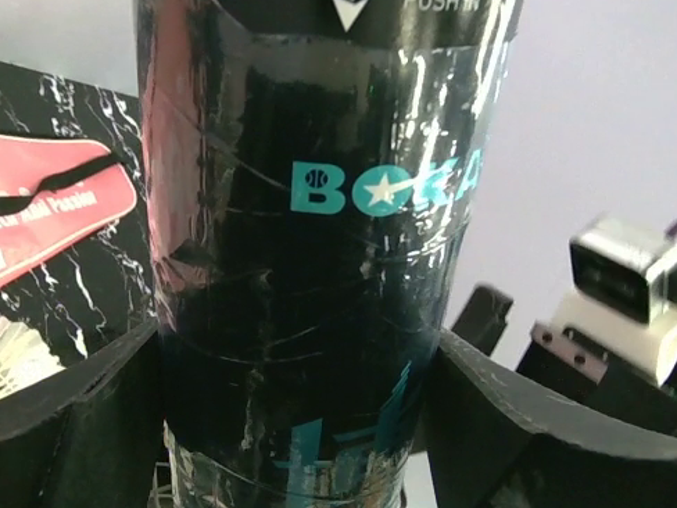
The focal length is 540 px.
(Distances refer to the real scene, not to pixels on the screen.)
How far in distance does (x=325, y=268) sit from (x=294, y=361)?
0.019m

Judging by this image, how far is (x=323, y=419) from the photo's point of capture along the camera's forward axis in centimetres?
10.0

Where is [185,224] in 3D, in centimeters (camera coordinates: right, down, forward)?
(-2.5, -0.5, 8.8)

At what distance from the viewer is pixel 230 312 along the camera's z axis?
3.57 inches

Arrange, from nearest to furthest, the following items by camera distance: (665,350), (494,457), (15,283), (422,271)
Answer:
(494,457), (422,271), (665,350), (15,283)

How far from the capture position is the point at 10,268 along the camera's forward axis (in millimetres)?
462

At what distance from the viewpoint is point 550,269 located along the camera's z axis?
2.595ft

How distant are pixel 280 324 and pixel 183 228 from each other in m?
0.023

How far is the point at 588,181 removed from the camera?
756 mm

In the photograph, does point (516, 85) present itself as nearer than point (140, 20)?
No

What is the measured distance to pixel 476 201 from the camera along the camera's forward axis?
0.817 metres

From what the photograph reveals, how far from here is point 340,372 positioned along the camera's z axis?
0.096 metres

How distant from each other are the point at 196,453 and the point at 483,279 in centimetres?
75.8

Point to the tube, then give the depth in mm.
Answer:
(323, 201), 80 mm

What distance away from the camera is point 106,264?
1.963ft

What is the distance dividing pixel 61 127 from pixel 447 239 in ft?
2.202

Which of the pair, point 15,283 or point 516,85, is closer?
point 15,283

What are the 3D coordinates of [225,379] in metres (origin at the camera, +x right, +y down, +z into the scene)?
(-0.021, 0.023, 0.098)
